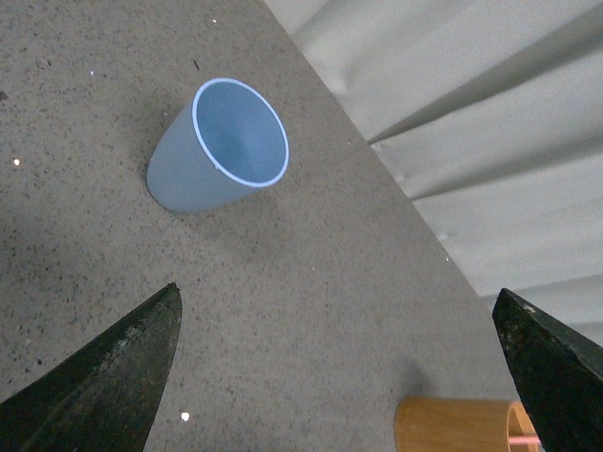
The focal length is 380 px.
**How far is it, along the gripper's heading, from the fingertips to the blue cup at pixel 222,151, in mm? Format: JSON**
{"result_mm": 235}

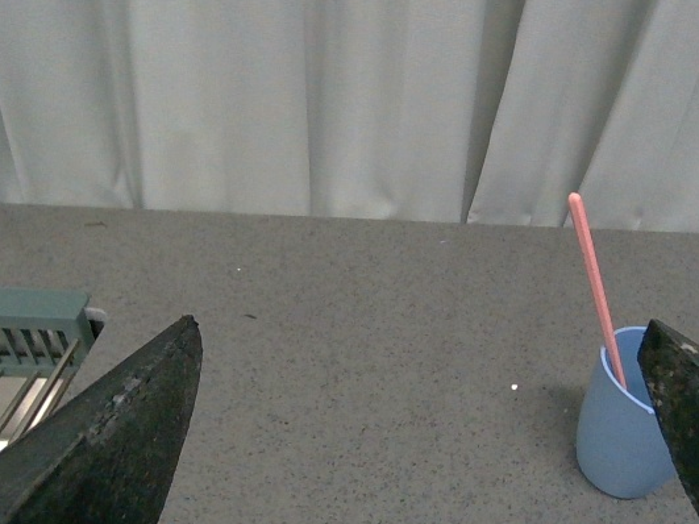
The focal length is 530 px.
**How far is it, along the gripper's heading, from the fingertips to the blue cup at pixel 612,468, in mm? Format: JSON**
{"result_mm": 152}

